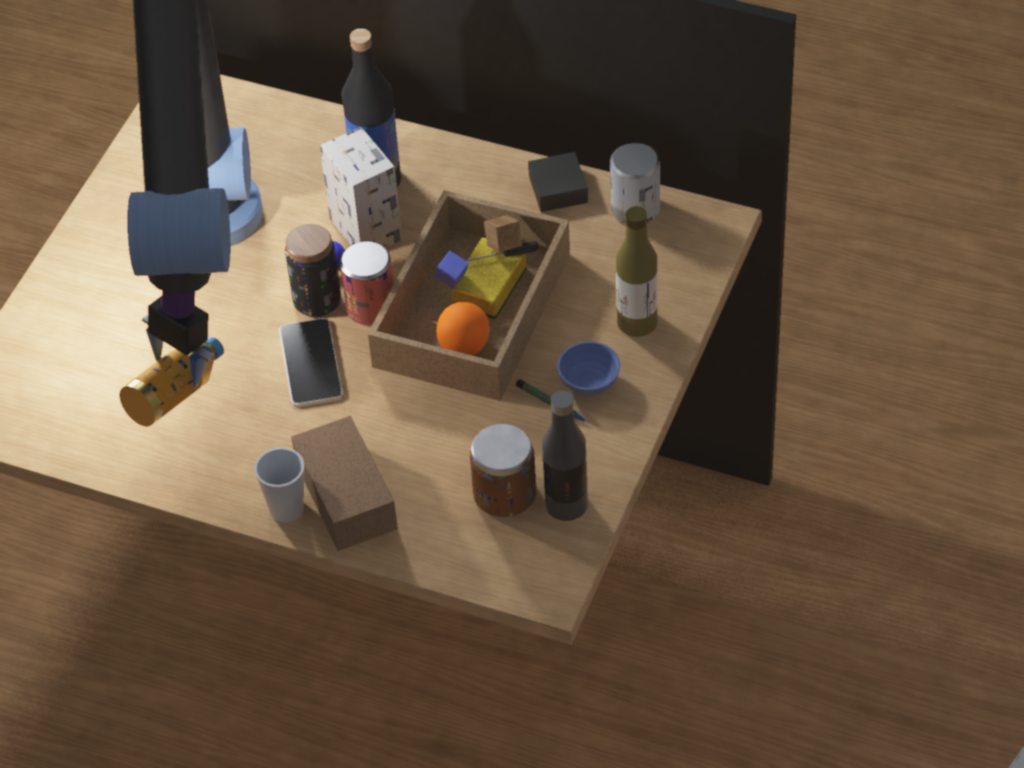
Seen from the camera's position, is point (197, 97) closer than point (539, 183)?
Yes

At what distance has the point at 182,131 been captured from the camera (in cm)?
348.7

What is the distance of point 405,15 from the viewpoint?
4.218 metres

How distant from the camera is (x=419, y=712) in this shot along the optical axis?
14.779 ft

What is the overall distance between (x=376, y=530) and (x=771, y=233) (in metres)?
0.913

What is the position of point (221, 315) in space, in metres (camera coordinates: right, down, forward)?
(-0.432, -0.102, 4.030)

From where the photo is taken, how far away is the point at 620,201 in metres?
4.075

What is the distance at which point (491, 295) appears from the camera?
3.976m

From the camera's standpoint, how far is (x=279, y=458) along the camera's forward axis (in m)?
3.754

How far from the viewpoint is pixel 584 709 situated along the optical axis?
4495mm

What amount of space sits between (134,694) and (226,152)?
1.035 m

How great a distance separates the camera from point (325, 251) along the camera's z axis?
3924mm

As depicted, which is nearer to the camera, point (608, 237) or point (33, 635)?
point (608, 237)

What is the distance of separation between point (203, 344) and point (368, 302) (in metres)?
0.353

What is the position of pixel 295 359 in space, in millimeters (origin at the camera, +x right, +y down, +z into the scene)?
(-316, -36, 3958)

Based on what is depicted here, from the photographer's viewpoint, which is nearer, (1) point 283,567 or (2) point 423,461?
(2) point 423,461

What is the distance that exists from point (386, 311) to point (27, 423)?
543mm

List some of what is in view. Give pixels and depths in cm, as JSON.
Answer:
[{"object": "cube", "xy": [503, 233], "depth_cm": 399.2}, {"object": "phone", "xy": [310, 362], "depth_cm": 395.3}]
